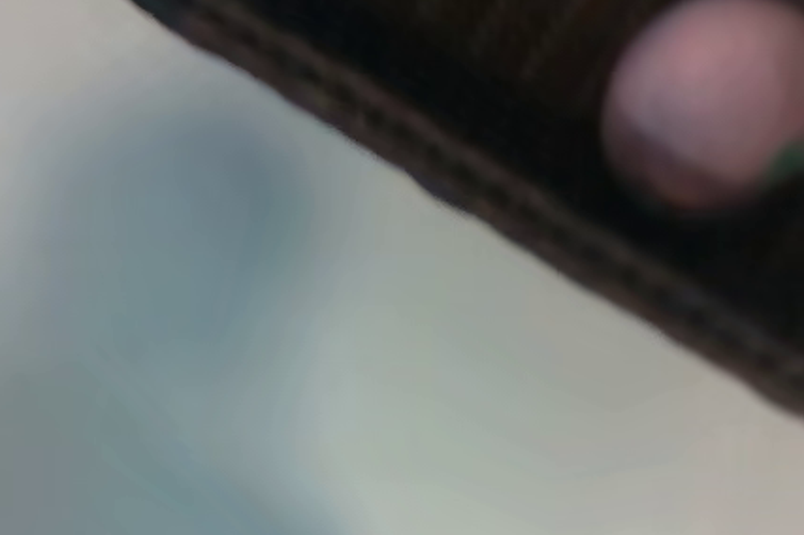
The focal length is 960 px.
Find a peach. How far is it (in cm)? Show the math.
Position in the image: (712, 95)
Endpoints: (659, 15), (771, 184)
Apparent size = √((771 - 659)² + (184 - 15)²) = 203 px
Real size ≈ 6.0 cm
Depth = focal length · real size / apparent size = 960 · 6.0 / 203 = 28.4 cm
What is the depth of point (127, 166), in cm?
40.8
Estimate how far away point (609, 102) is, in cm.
29.8
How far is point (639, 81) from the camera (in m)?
0.286
